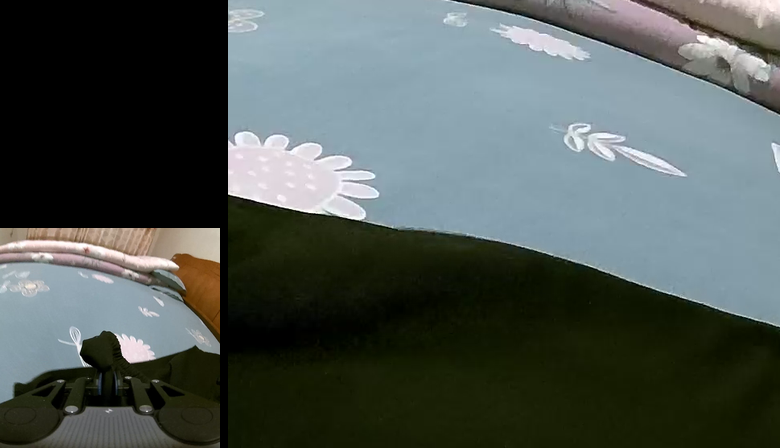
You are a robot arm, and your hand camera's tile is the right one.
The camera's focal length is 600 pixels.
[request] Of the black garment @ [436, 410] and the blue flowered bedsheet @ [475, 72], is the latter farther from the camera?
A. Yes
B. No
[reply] A.
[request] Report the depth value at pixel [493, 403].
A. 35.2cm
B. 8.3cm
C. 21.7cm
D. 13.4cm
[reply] C.
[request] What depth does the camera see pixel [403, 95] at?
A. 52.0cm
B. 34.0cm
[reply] A.
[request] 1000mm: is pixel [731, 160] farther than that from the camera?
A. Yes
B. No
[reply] B.
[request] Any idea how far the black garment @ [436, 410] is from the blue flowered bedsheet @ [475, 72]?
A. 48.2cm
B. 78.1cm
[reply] A.
